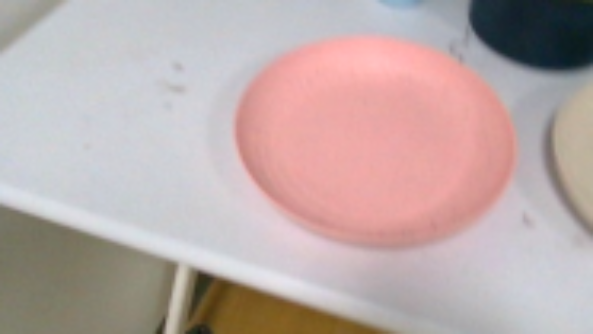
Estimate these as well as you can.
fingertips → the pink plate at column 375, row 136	34.5 cm
